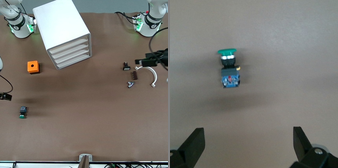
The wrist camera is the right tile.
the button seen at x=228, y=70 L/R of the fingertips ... left
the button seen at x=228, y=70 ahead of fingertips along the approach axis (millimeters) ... 141
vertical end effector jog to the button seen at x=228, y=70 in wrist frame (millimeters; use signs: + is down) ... -53
